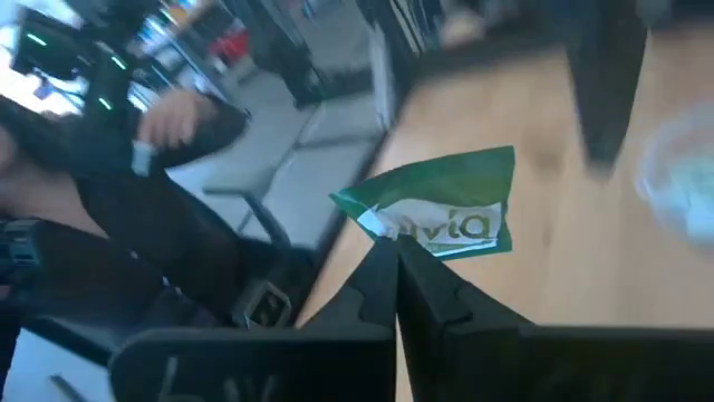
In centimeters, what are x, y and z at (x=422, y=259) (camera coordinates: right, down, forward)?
(1.6, 1.5, 8.7)

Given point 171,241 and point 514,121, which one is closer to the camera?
point 514,121

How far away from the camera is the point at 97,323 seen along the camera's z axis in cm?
63.1

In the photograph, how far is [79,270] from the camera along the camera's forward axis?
0.603 meters

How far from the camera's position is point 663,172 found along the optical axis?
248mm

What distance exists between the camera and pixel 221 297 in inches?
31.12

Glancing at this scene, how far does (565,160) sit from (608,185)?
4.9cm

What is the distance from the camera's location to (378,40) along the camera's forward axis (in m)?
0.537

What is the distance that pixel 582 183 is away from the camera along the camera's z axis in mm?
316

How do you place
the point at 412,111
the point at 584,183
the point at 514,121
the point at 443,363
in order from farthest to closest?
the point at 412,111, the point at 514,121, the point at 584,183, the point at 443,363

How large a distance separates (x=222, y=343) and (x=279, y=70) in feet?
2.307

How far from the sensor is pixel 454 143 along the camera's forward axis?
0.444 metres

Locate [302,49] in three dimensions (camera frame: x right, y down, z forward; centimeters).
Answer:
(-9.8, -28.1, 68.1)

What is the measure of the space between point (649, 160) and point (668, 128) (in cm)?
3.3

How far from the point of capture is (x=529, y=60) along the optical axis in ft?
1.553

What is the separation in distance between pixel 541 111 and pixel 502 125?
0.043 m

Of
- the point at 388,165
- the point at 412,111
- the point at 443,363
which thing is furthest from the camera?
the point at 412,111

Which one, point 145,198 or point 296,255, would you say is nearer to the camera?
point 296,255

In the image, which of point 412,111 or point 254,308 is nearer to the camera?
point 254,308

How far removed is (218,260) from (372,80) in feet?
1.657

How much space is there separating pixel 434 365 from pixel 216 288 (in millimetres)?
805

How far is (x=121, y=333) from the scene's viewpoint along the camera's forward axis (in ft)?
2.159

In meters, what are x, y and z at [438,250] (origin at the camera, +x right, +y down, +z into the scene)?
(0.028, 0.017, 0.119)
